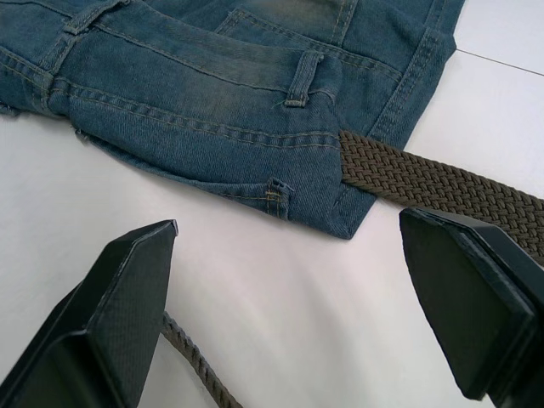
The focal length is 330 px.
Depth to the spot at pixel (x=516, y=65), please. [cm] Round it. 27cm
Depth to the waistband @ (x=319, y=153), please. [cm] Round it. 20cm
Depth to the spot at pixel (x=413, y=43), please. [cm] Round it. 25cm
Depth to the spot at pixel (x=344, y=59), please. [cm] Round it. 25cm
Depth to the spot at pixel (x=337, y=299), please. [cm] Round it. 18cm
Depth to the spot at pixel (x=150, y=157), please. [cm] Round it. 21cm
